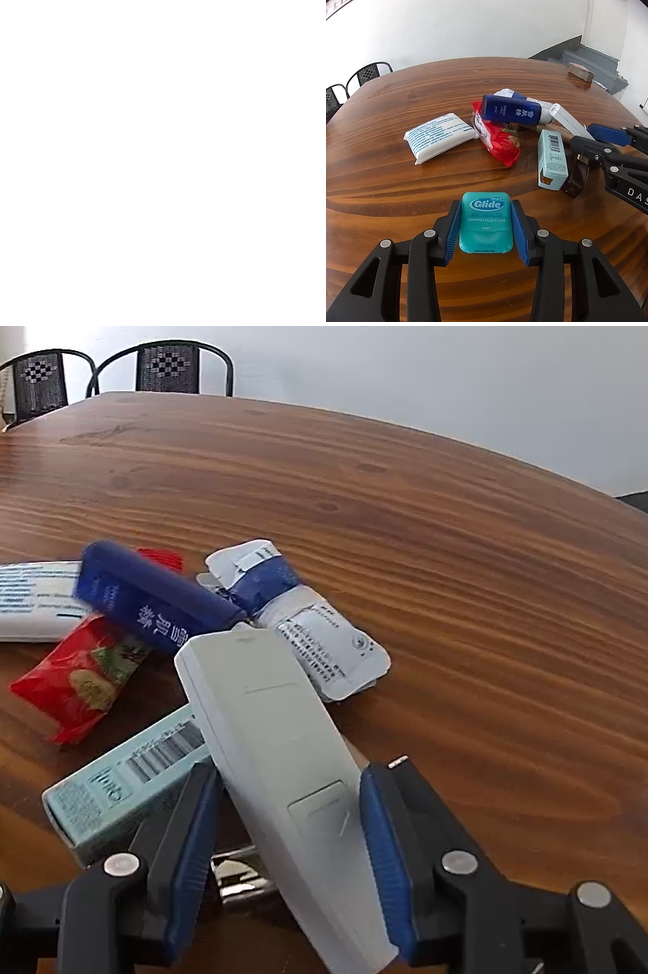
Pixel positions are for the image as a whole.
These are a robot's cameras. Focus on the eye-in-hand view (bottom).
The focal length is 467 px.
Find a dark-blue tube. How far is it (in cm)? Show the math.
Location: (154, 598)
Endpoints: (141, 642), (173, 570)
Span in the image = √((173 − 141)² + (642 − 570)²) = 79 px
Real span ≈ 2.9 cm
Distance = focal length × real span / span in the image = 467 × 2.9 / 79 = 17.1 cm
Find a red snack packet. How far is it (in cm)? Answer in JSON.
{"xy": [81, 683], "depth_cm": 15.6}
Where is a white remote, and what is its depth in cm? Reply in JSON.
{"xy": [283, 783], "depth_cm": 10.7}
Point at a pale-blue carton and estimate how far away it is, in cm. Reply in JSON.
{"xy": [126, 783], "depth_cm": 12.9}
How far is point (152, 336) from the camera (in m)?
1.72
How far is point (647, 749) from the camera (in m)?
0.18
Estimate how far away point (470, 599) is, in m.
0.26
